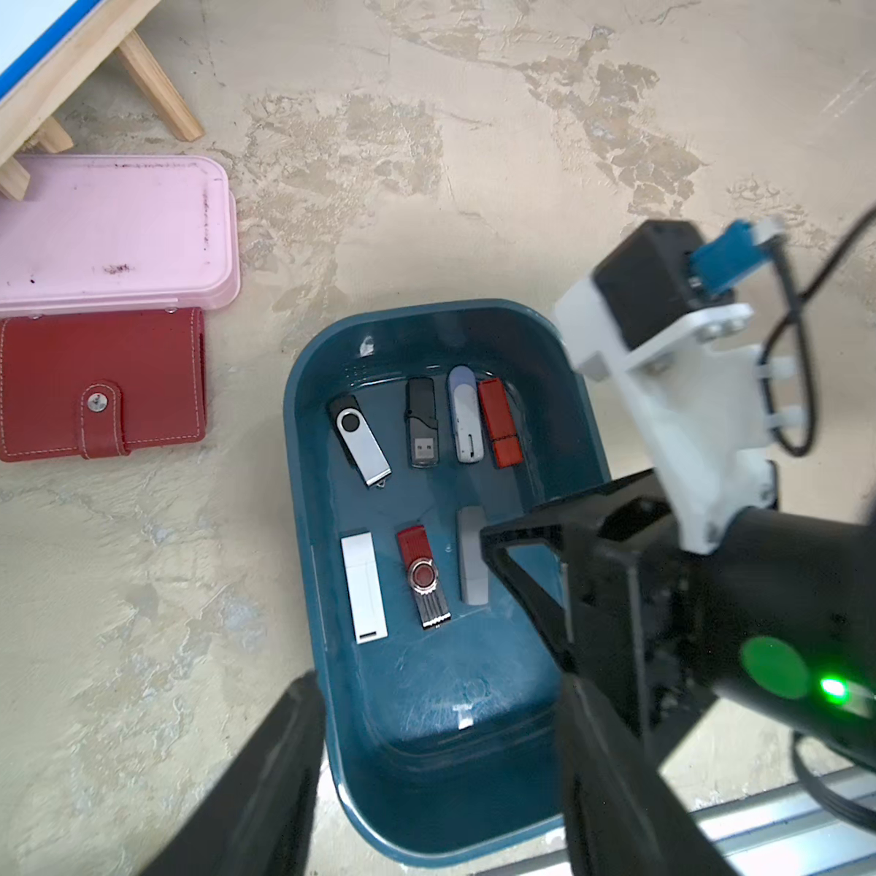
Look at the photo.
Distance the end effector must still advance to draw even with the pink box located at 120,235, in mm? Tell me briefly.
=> 237 millimetres ahead.
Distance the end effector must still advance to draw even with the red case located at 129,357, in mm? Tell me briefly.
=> 204 millimetres ahead.
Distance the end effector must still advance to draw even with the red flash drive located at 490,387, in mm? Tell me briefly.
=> 238 millimetres ahead.
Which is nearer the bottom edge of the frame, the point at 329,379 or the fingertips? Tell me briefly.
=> The fingertips are nearer the bottom of the frame than the point at 329,379.
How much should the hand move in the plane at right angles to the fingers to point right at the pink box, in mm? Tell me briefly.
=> Roughly 189 millimetres left and 52 millimetres up.
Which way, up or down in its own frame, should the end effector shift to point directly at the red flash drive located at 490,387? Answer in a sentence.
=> The gripper should go down.
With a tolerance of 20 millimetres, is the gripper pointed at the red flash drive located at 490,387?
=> no
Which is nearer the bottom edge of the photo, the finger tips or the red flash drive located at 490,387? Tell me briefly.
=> The finger tips are nearer the bottom of the photo than the red flash drive located at 490,387.
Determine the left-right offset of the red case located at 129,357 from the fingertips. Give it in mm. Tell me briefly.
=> 181 millimetres left, more or less.
